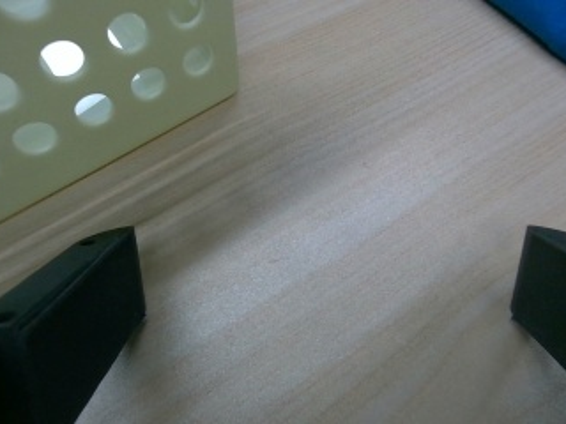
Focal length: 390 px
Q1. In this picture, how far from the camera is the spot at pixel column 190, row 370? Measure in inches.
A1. 3.6 in.

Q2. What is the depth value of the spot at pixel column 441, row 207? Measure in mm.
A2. 109 mm.

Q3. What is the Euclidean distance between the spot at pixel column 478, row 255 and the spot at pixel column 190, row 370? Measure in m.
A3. 0.080 m.

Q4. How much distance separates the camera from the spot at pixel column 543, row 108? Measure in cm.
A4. 12.4 cm.

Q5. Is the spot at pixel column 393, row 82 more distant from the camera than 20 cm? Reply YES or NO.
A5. NO.

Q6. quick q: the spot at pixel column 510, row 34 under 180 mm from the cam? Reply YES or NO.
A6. YES.

